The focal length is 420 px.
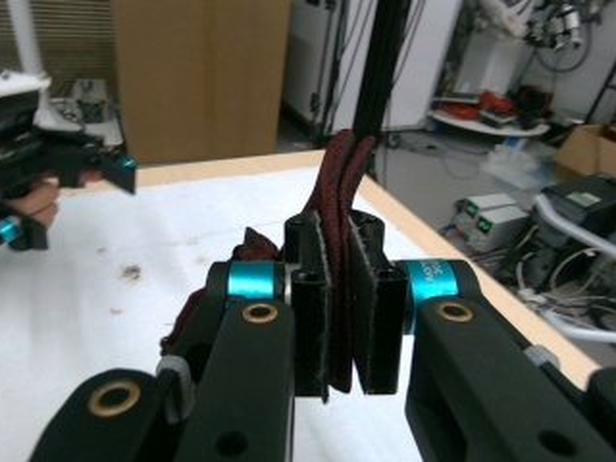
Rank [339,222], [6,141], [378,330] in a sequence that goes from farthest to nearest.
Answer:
[6,141]
[339,222]
[378,330]

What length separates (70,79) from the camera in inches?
82.67

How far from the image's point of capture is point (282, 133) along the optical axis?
2.31m

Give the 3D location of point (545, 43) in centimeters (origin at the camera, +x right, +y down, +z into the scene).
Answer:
(141.9, -112.4, 256.1)

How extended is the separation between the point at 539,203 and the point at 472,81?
1.77m

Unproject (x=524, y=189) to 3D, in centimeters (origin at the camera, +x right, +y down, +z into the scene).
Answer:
(119.0, -22.8, 235.8)

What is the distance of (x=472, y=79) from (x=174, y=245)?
9.763 feet

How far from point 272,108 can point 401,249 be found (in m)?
1.62

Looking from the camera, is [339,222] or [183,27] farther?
[183,27]

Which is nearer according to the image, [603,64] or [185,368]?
[185,368]

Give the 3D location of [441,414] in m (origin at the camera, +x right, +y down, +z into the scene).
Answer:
(0.022, 0.031, 0.071)

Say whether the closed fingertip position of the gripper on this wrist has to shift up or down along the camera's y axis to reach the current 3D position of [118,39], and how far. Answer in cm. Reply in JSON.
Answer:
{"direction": "up", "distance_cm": 74.1}

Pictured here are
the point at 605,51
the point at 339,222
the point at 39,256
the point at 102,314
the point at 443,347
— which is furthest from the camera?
the point at 605,51

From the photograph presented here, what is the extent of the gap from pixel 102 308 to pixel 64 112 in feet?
6.79

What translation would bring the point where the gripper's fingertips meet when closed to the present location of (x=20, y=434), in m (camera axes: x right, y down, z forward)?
(-0.203, 0.133, 0.165)

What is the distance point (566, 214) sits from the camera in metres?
1.42

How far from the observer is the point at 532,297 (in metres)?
1.57

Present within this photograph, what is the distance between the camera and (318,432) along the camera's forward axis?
31.3 cm

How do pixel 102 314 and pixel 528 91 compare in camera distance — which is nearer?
pixel 102 314

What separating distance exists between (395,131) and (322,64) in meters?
0.70

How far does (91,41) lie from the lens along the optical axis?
2.05 metres

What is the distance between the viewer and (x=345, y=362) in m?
0.10

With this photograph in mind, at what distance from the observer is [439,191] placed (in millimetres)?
2200

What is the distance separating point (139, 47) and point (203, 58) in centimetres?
26.0

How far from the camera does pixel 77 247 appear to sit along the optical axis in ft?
1.46

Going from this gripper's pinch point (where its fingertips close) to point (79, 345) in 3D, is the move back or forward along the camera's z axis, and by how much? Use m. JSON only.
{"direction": "forward", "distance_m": 0.231}

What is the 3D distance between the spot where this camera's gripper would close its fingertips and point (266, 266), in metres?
0.03
